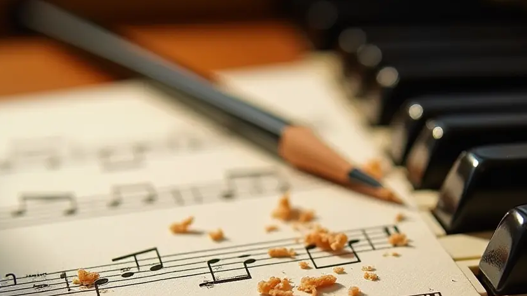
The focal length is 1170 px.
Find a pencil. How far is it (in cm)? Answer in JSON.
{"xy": [203, 98], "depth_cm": 36.0}
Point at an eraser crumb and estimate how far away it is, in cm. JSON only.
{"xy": [326, 239], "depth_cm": 29.1}
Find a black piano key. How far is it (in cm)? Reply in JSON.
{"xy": [458, 51], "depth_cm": 36.4}
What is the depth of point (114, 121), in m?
0.365
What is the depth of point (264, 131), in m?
0.341
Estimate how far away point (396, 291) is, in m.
0.275
